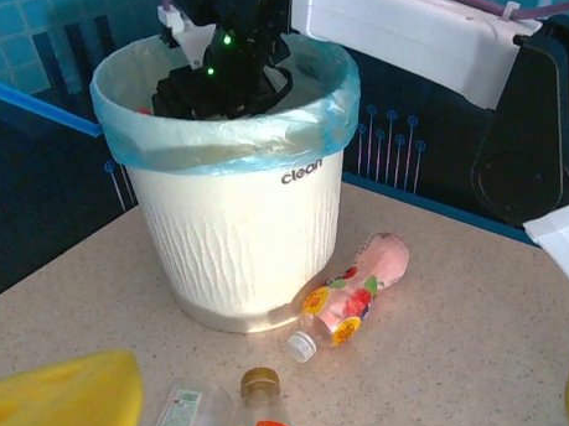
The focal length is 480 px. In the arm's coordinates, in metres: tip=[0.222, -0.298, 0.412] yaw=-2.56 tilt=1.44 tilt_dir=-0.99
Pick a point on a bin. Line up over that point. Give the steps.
Bin: pixel (238, 196)
Going straight down, the gripper lands: below the image
Gap right in the image ≈ -0.101 m
Gap up in the image ≈ 0.311 m
Image right, in the arm's axes = (cos(yaw), sin(yaw)) = (cos(-2.56), sin(-2.56)) = (-0.836, -0.549)
Image up, in the arm's axes = (-sin(yaw), cos(yaw)) = (0.549, -0.836)
Move = gap right × image right + gap up × image up = -0.101 × (-0.836, -0.549) + 0.311 × (0.549, -0.836) = (0.255, -0.205) m
Target = tip + move = (0.222, -0.298) + (0.255, -0.205) = (0.477, -0.503) m
Length of the move = √(0.255² + (-0.205)²) = 0.327 m
Lined up before moving (within 0.02 m)? 0.327 ≥ 0.02, so no
